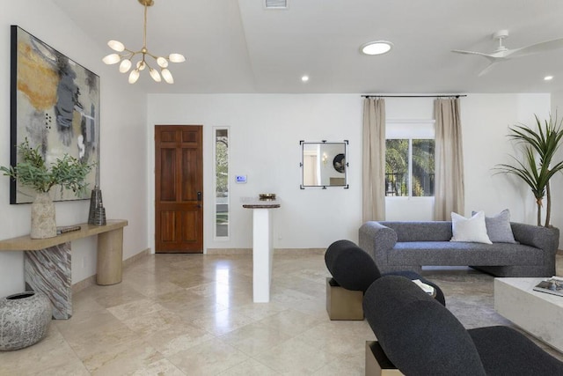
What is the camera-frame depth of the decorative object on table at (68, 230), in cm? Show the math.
Edges: (56, 231), (81, 227)
Real span parallel to the image plane ≈ 25.2 cm
Apparent span = √((81 - 56)² + (231 - 227)²) = 25 px
Focal length ≈ 290 px
Distance from the camera = focal length · real span / apparent span = 290 · 25.2 / 25 = 292.3 cm
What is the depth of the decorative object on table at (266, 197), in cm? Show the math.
Edges: (258, 196), (276, 196)
Real span parallel to the image plane ≈ 28.4 cm
Apparent span = 276 - 258 = 18 px
Distance from the camera = focal length · real span / apparent span = 290 · 28.4 / 18 = 457.6 cm
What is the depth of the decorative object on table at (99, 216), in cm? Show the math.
Edges: (100, 205), (100, 225)
Real span parallel to the image plane ≈ 24.6 cm
Apparent span = 225 - 205 = 20 px
Distance from the camera = focal length · real span / apparent span = 290 · 24.6 / 20 = 356.7 cm
